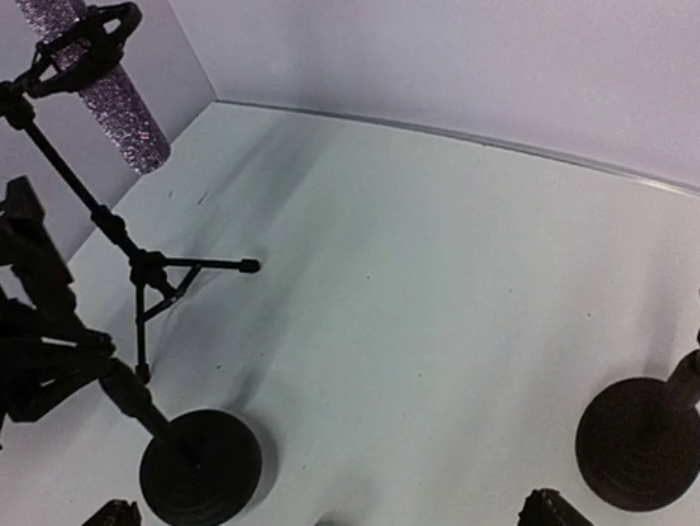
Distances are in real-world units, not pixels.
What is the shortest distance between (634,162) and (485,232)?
0.675ft

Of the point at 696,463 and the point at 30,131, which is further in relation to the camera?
the point at 30,131

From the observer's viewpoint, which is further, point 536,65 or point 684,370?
point 536,65

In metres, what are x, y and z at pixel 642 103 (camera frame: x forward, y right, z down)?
(0.465, 0.305, -0.166)

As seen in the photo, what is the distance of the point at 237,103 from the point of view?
83.8 cm

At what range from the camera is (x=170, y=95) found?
77.0 cm

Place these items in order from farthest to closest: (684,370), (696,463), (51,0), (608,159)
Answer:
(608,159) → (696,463) → (51,0) → (684,370)

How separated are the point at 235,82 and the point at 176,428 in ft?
1.893

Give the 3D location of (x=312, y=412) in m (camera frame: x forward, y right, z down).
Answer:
(0.448, -0.033, 0.133)

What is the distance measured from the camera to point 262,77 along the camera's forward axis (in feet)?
2.478

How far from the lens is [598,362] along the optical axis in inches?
15.97

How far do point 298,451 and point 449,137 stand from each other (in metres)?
0.410

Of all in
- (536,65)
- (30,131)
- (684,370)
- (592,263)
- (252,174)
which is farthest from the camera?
(252,174)

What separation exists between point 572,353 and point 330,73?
0.478 metres

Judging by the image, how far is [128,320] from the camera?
57.2 centimetres

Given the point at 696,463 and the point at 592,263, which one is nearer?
the point at 696,463

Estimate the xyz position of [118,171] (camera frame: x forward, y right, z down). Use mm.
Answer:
(725, -351, -140)

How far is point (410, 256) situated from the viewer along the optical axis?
52.4 cm

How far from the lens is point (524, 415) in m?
0.397

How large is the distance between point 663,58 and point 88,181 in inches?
29.16

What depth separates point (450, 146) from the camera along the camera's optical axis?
0.608m

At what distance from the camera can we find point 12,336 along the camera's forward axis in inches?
10.46

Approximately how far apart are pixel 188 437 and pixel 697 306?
1.559ft
